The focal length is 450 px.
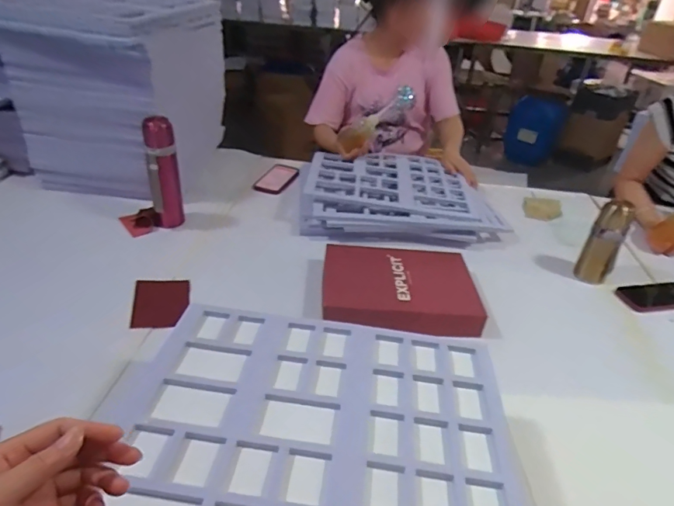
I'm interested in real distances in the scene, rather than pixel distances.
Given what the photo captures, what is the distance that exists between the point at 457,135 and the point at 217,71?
806mm

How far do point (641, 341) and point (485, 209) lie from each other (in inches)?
18.60

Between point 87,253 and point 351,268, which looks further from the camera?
point 87,253

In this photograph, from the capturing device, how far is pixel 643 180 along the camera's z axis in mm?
1414

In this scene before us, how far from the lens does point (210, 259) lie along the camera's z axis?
121.3 cm

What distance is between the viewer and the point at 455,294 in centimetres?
87.2

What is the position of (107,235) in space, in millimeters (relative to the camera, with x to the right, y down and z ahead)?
(-551, -42, 1077)

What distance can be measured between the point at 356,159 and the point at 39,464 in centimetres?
114.4

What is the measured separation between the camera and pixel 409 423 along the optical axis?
51.3 cm

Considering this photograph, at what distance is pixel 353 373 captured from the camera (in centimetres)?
57.0

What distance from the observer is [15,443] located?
31.3 centimetres

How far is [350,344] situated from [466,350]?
16.2 cm

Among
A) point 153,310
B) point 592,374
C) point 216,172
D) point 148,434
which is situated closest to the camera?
point 148,434

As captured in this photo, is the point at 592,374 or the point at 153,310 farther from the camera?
the point at 153,310

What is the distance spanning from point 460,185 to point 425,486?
96.2cm

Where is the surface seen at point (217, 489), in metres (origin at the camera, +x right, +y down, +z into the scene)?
(-0.113, 0.225, 0.427)

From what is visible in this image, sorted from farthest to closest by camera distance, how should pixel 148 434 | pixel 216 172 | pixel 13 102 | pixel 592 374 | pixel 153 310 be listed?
1. pixel 216 172
2. pixel 13 102
3. pixel 153 310
4. pixel 592 374
5. pixel 148 434

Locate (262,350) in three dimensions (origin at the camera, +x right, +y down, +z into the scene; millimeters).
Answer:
(-98, 128, 590)

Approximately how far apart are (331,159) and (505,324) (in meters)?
0.700

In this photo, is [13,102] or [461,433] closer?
[461,433]

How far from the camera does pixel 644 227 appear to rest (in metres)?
1.270

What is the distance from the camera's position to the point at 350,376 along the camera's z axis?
565 millimetres

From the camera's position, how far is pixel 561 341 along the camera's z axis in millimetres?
860
